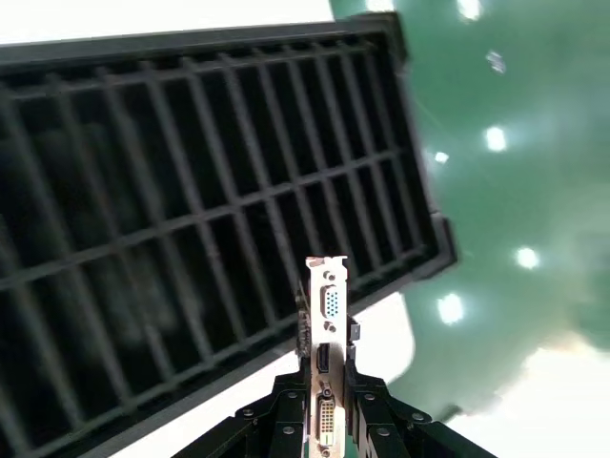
The surface at [359, 272] lies at a distance from the surface at [254, 342] of about 16.5 cm.
The camera is separated from the surface at [254, 342] by 41.1 cm.
The distance from the camera to the surface at [359, 272] is 49.1 cm.
The surface at [379, 242] lies at roughly 51.0 cm from the camera.
The straight-line distance between the surface at [13, 149] and the surface at [379, 242] is 41.2 cm.
The distance between the camera and the surface at [13, 149] comes out to 32.7 cm.
